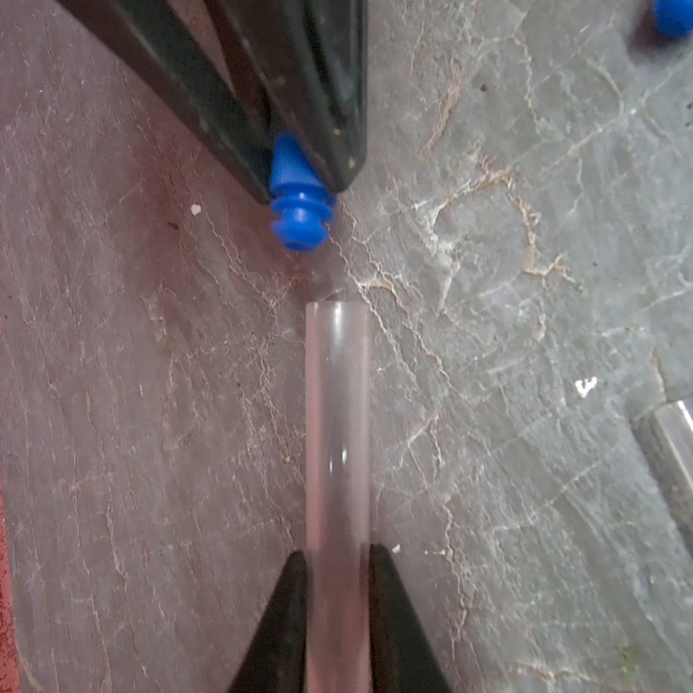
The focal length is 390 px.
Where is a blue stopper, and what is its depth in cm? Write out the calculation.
Position in the image: (302, 205)
Endpoints: (271, 192), (327, 192)
Span in the image = 327 − 271 = 56 px
Actual span ≈ 1.3 cm
Depth = focal length × actual span / span in the image = 390 × 1.3 / 56 = 9.1 cm
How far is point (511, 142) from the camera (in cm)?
12.2
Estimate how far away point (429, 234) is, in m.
0.14
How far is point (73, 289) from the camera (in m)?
0.27
